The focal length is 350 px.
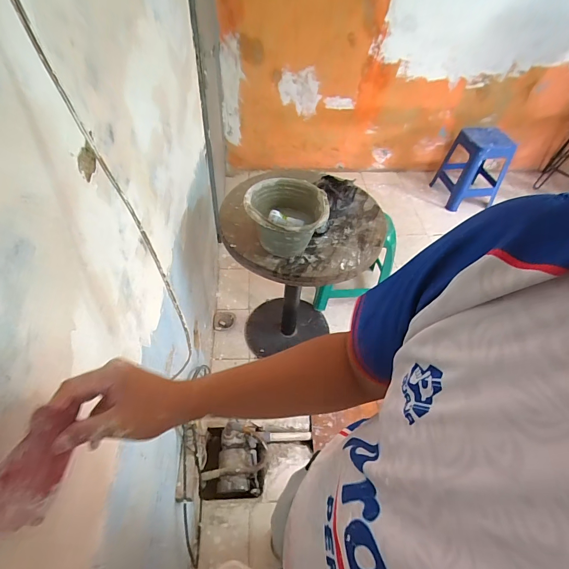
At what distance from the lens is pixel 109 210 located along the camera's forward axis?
1.879 feet

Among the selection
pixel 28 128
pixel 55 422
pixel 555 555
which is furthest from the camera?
pixel 28 128

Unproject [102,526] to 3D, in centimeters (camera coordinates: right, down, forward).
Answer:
(-28.9, 38.6, 56.2)

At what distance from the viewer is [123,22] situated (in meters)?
0.662

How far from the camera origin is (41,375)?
1.306ft

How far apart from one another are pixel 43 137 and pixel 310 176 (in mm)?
1123

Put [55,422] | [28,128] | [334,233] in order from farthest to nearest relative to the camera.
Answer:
1. [334,233]
2. [28,128]
3. [55,422]

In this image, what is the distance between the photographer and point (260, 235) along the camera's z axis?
3.744ft

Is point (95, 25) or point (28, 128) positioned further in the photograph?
point (95, 25)

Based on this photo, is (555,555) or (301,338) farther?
(301,338)

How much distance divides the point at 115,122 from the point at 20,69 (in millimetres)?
248

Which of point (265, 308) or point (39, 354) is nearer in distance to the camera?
point (39, 354)

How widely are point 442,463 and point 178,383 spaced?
27.4cm

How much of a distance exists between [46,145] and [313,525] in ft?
1.693

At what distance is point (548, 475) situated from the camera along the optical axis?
0.164 metres

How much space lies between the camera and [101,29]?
559 mm

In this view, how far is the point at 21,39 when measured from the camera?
1.144ft

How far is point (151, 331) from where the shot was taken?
32.35 inches

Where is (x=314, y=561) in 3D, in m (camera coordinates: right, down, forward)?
(0.030, 0.275, 0.350)

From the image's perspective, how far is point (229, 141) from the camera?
2.672 meters

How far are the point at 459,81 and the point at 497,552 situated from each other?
2.751 metres

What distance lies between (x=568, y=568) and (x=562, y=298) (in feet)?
0.415

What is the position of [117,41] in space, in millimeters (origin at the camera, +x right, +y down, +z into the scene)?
(-295, -429, 623)
